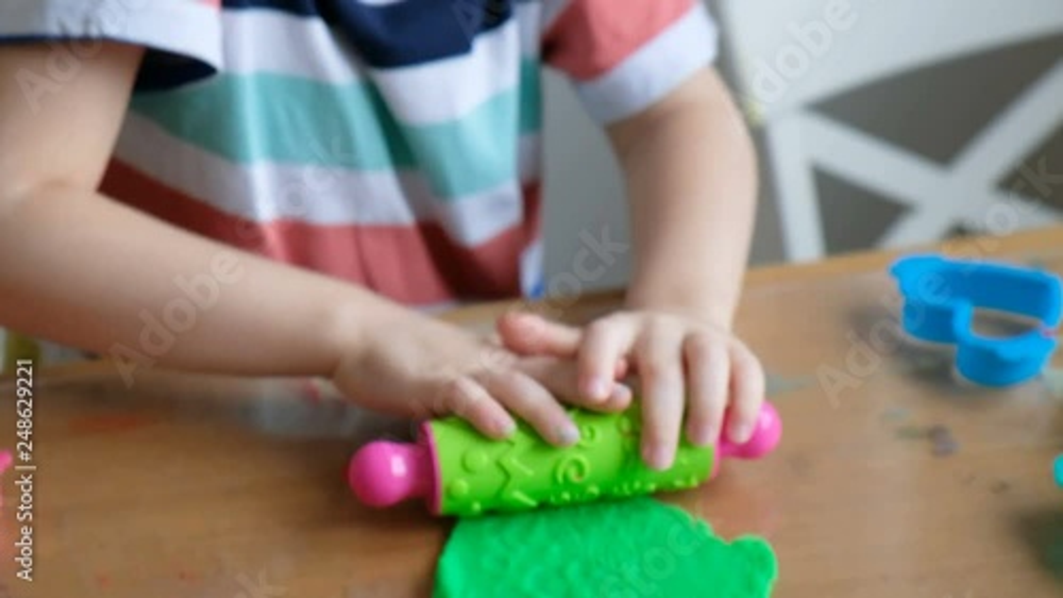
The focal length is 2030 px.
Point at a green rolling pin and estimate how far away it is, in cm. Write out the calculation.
Position in the image: (534, 467)
Endpoints: (347, 479), (777, 441)
Apparent size = √((777 − 347)² + (479 − 441)²) = 432 px
Physical size ≈ 14.5 cm
Depth = focal length × physical size ÷ apparent size = 2030 × 14.5 ÷ 432 = 68.1 cm
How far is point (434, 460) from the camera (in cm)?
67.8
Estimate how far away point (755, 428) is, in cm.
70.0
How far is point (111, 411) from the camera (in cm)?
75.2
